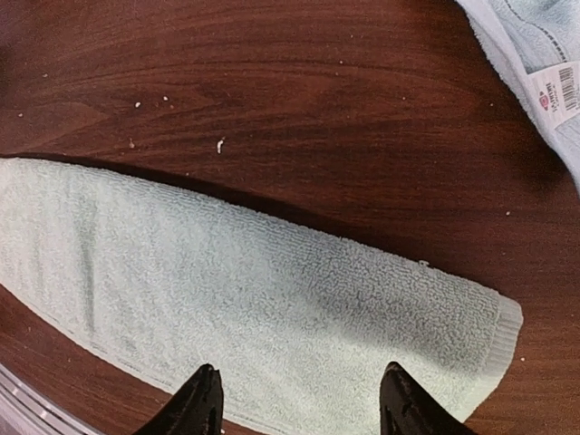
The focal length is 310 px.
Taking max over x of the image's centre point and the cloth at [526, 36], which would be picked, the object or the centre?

the object

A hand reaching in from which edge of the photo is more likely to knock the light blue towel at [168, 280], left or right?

left

